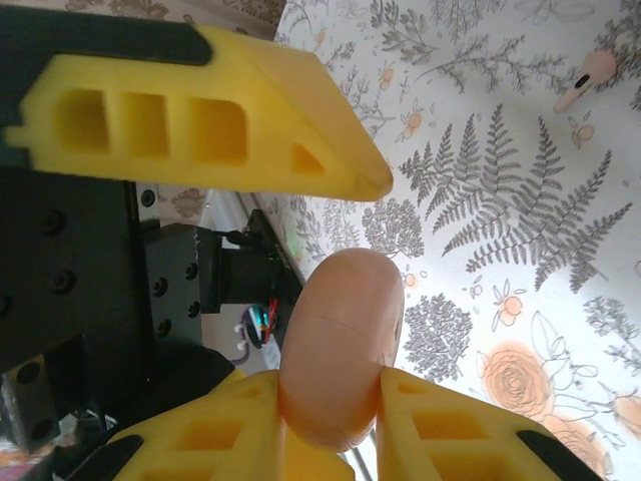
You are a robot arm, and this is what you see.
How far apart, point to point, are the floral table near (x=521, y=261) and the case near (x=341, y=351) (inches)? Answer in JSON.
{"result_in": 7.2}
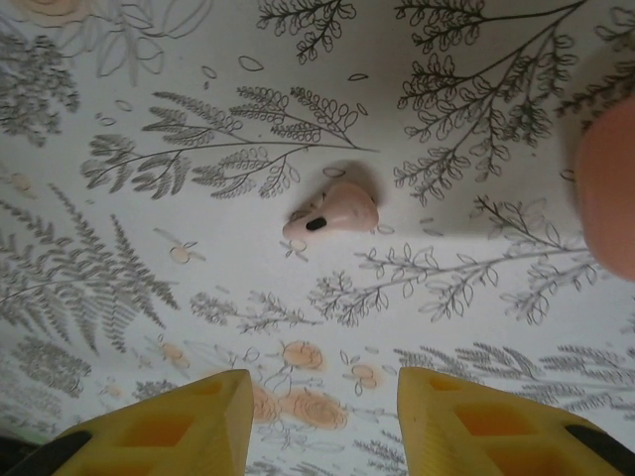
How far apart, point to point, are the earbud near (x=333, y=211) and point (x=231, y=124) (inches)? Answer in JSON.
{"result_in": 1.6}
